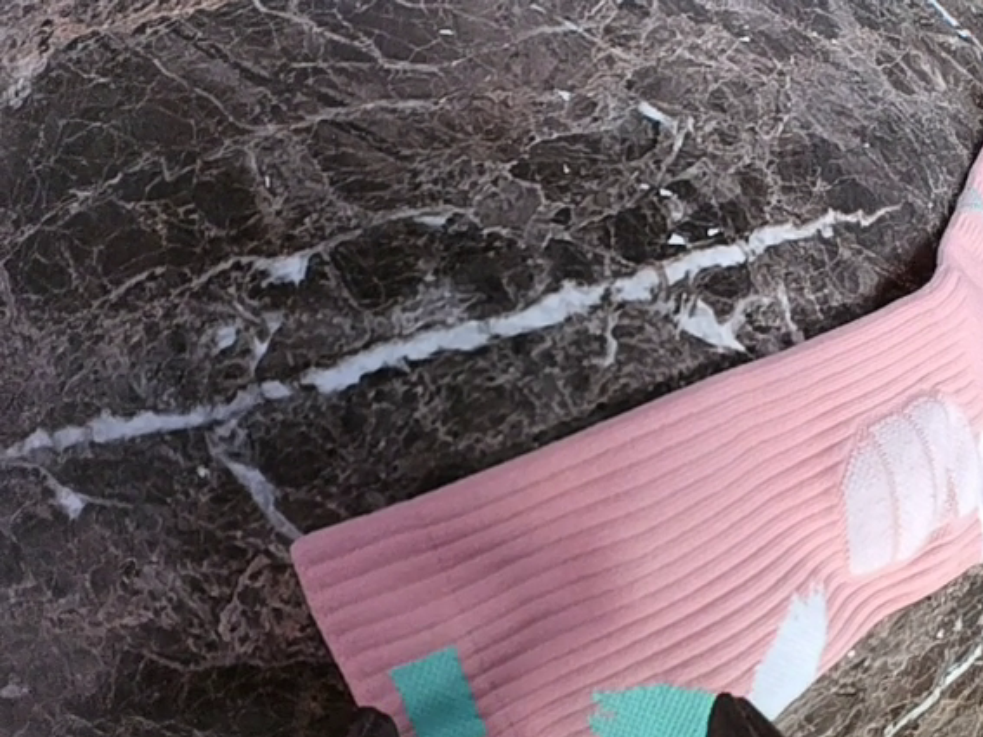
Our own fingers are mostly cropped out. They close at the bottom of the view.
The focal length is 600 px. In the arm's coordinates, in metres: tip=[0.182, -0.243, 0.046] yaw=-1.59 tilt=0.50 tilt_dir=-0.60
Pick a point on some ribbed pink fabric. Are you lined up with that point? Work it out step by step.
Ribbed pink fabric: pixel (711, 541)
Where the gripper would land: (518, 674)
Offset right in the picture ≈ 0.046 m
Offset up in the picture ≈ 0.023 m
Picture right, in the arm's axes = (cos(yaw), sin(yaw)) = (cos(-1.59), sin(-1.59)) = (-0.019, -1.000)
Picture up, in the arm's axes = (-sin(yaw), cos(yaw)) = (1.000, -0.019)
Move = offset right · picture right + offset up · picture up = 0.046 · (-0.019, -1.000) + 0.023 · (1.000, -0.019) = (0.022, -0.046) m
Goal = tip + move = (0.182, -0.243) + (0.022, -0.046) = (0.204, -0.289) m
Distance to move = √(0.022² + (-0.046)²) = 0.051 m
Lined up (within 0.02 m)? 0.051 ≥ 0.02, so no
